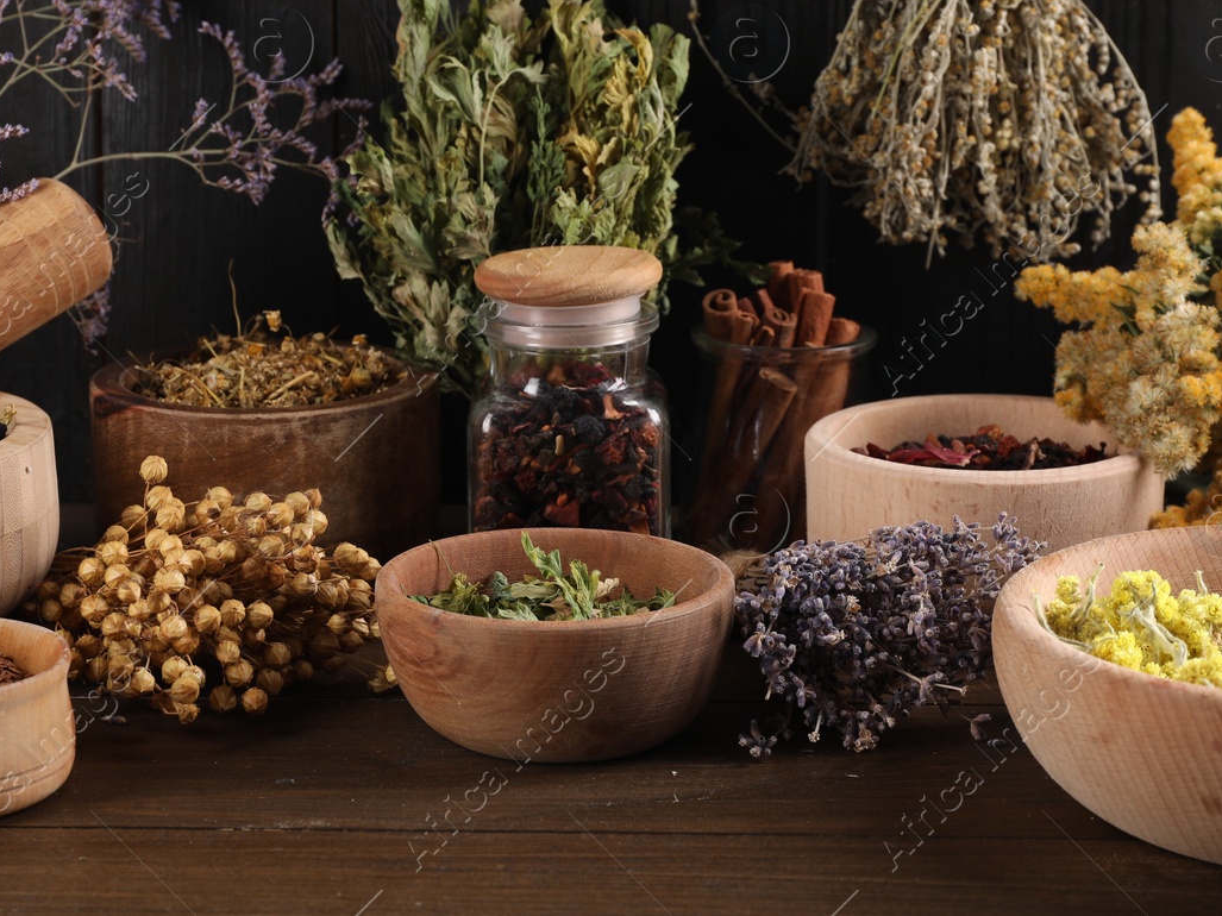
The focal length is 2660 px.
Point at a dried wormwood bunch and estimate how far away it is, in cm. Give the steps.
Position in the image: (514, 157)
Edges: (369, 294), (666, 27)
Span in pixels = √((666 - 369)² + (294 - 27)²) = 399 px
Actual span ≈ 14.7 cm
Distance = focal length × actual span / span in pixels = 2660 × 14.7 / 399 = 98.0 cm
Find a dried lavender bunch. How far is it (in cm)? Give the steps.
Position in the image: (873, 623)
Edges: (740, 741), (1041, 544)
Span in pixels = √((1041 - 740)² + (741 - 544)²) = 360 px
Actual span ≈ 11.2 cm
Distance = focal length × actual span / span in pixels = 2660 × 11.2 / 360 = 82.8 cm
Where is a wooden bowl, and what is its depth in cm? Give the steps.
Position in the image: (971, 493)
Edges: (812, 462), (1161, 484)
Span in pixels = √((1161 - 812)² + (484 - 462)²) = 350 px
Actual span ≈ 11.8 cm
Distance = focal length × actual span / span in pixels = 2660 × 11.8 / 350 = 89.7 cm
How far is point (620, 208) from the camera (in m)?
0.976
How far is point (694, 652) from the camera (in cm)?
80.5
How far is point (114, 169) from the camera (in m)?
1.069
